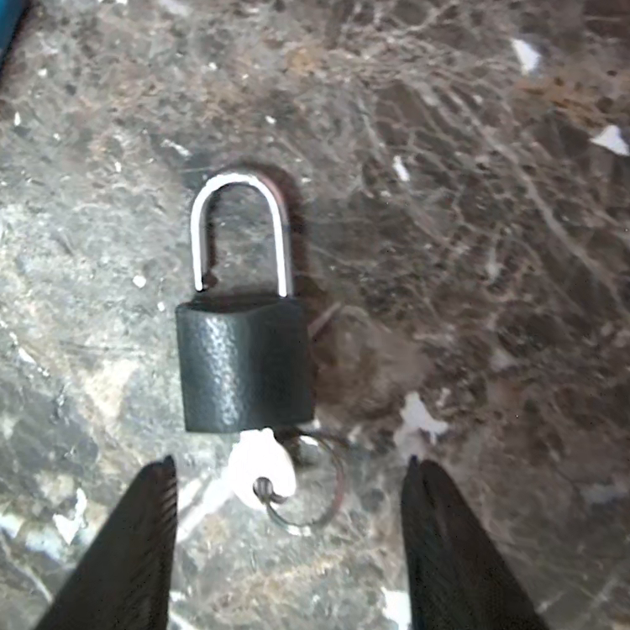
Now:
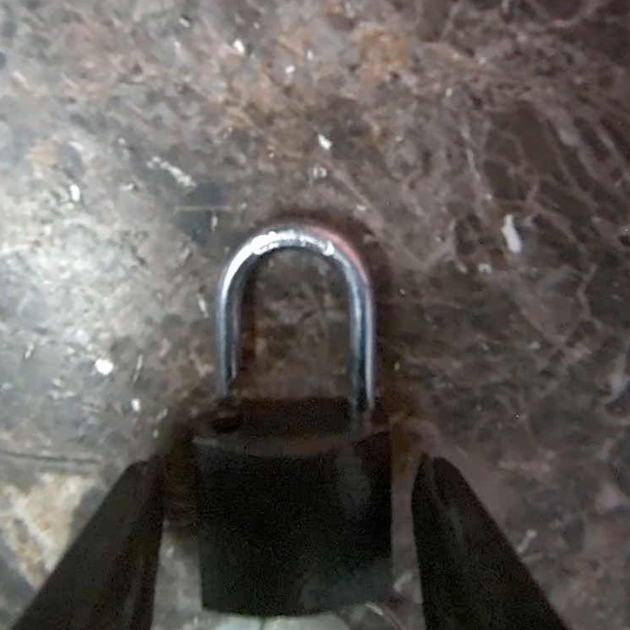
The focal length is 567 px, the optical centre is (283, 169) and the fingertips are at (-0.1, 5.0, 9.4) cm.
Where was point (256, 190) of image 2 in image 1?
[229, 154]
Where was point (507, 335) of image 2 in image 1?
[407, 240]
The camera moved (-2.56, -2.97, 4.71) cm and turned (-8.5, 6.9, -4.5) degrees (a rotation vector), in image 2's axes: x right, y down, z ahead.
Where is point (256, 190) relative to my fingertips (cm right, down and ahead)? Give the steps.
In image 1: (229, 154)
Lens distortion: small
With the camera's turn undone = (229, 154) rotated by (8.5, -6.9, 4.5) degrees = (162, 61)
Parallax in y = 61 - 190 = -129 px
Pixels from centre = 61 - 169 = -108 px
Depth = (focal length × move down - pixels from centre × move ahead) / parallax = (567 × (-2.97) - (-108) × 4.71) / (-129) = (-1683.99 - (-508.68)) / (-129) = -1175.31 / (-129) = 9.1 cm
Right of the camera = (x - centre x) × depth / focal length = (256 - 283) × 9.1 / 567 = -0.4 cm
Down from the camera = (y - centre y) × depth / focal length = (190 - 169) × 9.1 / 567 = 0.3 cm
From the fingertips = (right, down, depth) - fingertips = (-0.4, 0.3, 9.1) - (-0.1, 5.0, 9.4) = (-0.3, -4.7, -0.3) cm
Between the fingers? no
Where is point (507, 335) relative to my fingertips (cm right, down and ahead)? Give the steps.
In image 1: (407, 240)
Lens distortion: small
With the camera's turn undone = (407, 240) rotated by (8.5, -6.9, 4.5) degrees = (334, 162)
Parallax in x = 334 - 507 = -173 px
Pixels from centre = 334 - 283 = 51 px
Depth = (focal length × move right - pixels from centre × move ahead) / parallax = (567 × (-2.56) - 51 × 4.71) / (-173) = (-1451.52 - 240.21) / (-173) = -1691.73 / (-173) = 9.8 cm
Right of the camera ≈ 3.9 cm
Down from the camera ≈ 2.7 cm
From the fingertips = (right, down, depth) - fingertips = (3.9, 2.7, 9.8) - (-0.1, 5.0, 9.4) = (4.0, -2.3, 0.4) cm
Between the fingers? no
